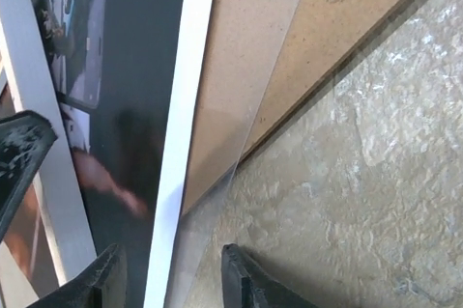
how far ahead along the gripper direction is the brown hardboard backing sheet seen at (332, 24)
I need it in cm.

1.9 cm

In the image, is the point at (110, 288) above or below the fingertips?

below

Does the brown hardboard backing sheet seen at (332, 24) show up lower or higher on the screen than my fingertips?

higher

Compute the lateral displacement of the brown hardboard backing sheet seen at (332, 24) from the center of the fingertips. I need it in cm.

right 3.9 cm

